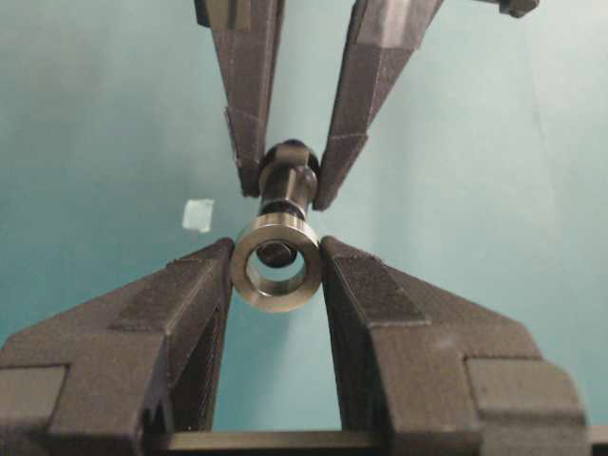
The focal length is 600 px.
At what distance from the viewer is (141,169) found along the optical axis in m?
0.19

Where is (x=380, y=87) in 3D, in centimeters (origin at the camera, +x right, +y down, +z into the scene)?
(1.5, -2.4, 10.7)

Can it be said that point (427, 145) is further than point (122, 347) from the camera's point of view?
Yes

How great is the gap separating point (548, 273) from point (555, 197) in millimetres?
35

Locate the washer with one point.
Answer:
(277, 275)

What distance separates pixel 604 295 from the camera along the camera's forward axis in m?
0.21

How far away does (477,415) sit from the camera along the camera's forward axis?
0.205ft

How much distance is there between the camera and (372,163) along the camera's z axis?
0.715ft

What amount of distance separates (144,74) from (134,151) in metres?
0.03

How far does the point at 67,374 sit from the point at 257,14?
0.06 m

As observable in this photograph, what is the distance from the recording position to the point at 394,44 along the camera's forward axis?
101 mm

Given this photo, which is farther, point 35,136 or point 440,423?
point 35,136

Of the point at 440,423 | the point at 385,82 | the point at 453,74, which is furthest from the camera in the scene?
the point at 453,74

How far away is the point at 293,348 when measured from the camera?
17.8cm

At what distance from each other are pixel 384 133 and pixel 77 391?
0.584ft

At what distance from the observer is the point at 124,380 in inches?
2.69

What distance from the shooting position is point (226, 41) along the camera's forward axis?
100 mm

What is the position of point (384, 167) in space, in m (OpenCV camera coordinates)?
(0.033, -0.020, 0.219)
